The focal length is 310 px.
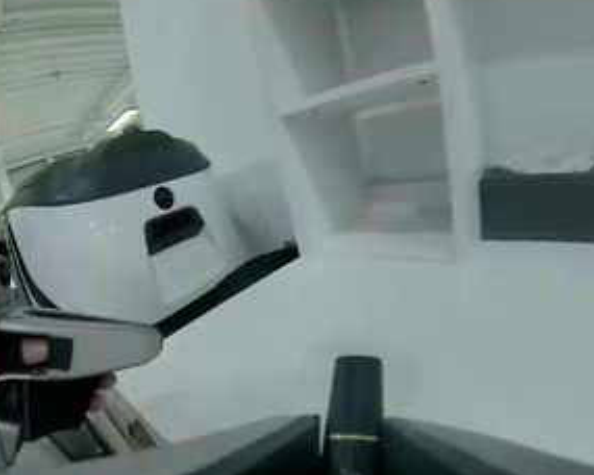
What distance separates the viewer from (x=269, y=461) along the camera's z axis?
0.253ft

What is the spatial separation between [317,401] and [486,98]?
21.55 inches

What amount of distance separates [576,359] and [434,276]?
20.8 centimetres

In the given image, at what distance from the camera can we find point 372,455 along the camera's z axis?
93 mm

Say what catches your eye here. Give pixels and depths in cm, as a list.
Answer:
- black makeup tube (351, 463): 9.3 cm

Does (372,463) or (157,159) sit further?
(157,159)

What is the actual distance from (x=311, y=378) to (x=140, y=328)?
142 millimetres

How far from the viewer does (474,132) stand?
0.40m

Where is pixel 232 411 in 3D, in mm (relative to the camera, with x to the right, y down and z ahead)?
(-57, 141, 238)

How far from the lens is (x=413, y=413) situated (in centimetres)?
18.5

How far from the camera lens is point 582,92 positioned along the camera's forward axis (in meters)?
0.37

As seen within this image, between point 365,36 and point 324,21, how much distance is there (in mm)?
89

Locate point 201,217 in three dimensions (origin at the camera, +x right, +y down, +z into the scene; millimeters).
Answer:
(-243, -51, 802)

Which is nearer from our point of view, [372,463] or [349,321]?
[372,463]

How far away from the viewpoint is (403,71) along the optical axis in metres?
0.35

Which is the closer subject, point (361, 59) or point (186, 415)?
point (186, 415)

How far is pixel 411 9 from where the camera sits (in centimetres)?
50.7

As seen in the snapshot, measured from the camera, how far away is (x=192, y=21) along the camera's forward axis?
0.92 meters
